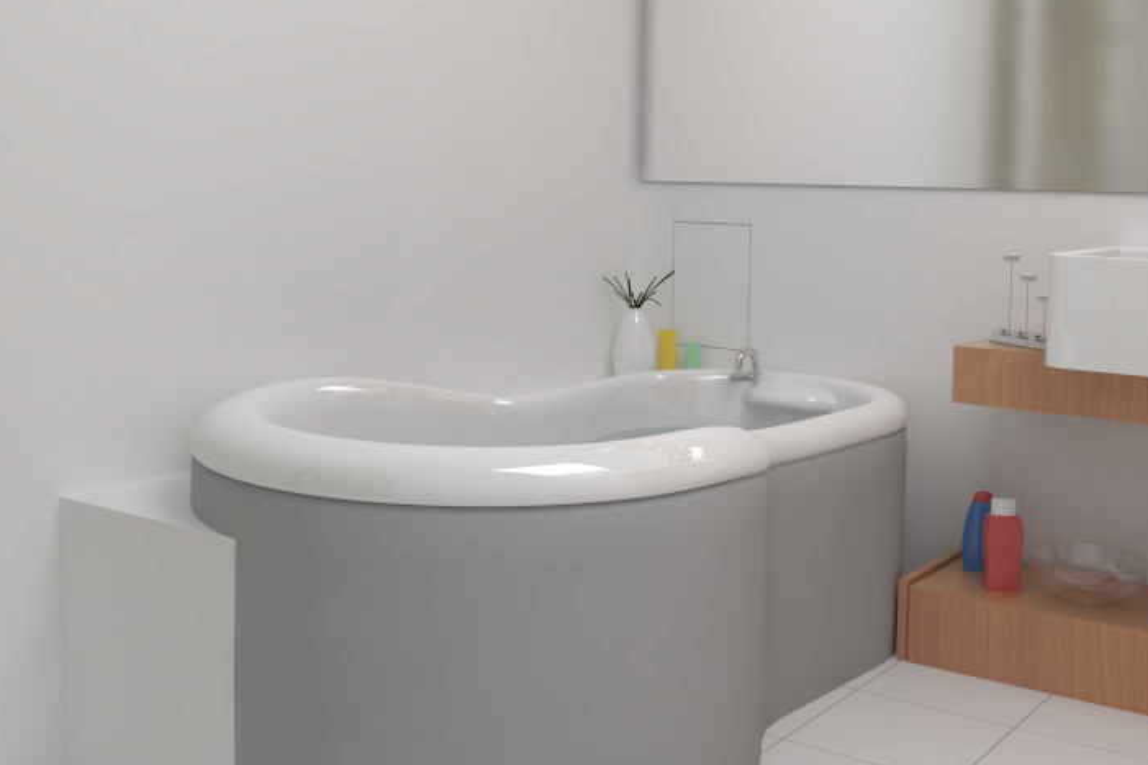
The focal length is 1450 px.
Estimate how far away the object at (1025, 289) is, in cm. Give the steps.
Edge pixels: (1017, 254), (1002, 343)
Physical size ≈ 19.6 cm
Size in pixels = √((1017 − 1002)² + (343 − 254)²) = 90 px
Depth = focal length × physical size ÷ size in pixels = 1450 × 19.6 ÷ 90 = 315.8 cm
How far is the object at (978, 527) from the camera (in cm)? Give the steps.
Edge pixels: (981, 490), (970, 571)
Physical size ≈ 18.7 cm
Size in pixels = √((981 − 970)² + (571 − 490)²) = 82 px
Depth = focal length × physical size ÷ size in pixels = 1450 × 18.7 ÷ 82 = 330.7 cm
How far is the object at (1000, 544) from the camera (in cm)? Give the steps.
Edge pixels: (1005, 497), (1001, 591)
Physical size ≈ 20.6 cm
Size in pixels = √((1005 − 1001)² + (591 − 497)²) = 94 px
Depth = focal length × physical size ÷ size in pixels = 1450 × 20.6 ÷ 94 = 317.8 cm
